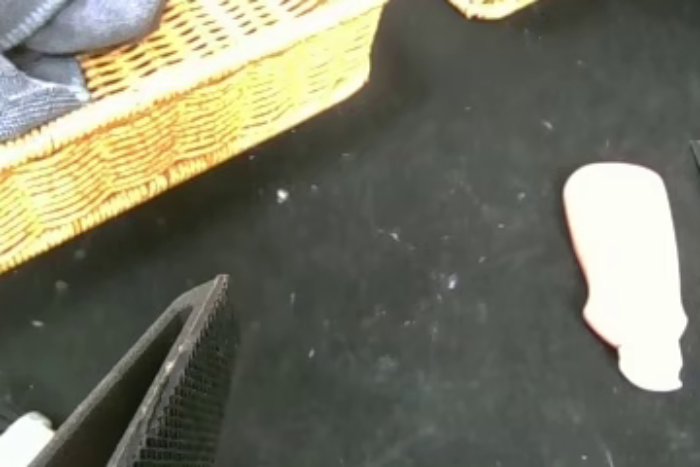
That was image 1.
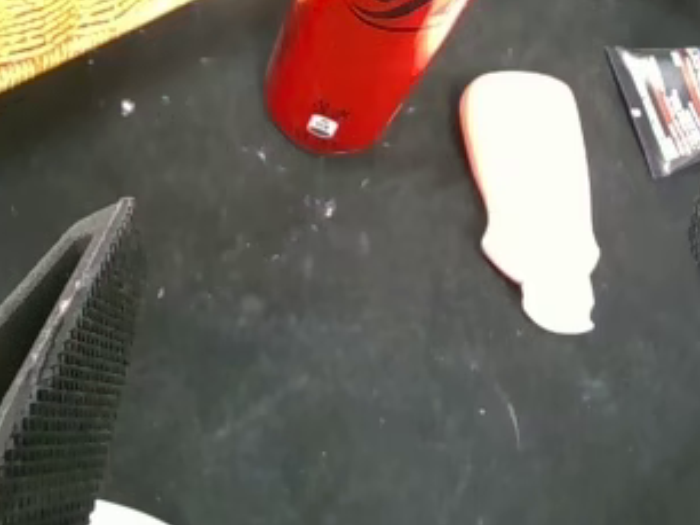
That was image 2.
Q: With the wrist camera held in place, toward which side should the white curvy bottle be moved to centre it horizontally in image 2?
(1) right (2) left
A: (2)
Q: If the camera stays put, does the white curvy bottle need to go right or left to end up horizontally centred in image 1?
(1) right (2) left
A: (2)
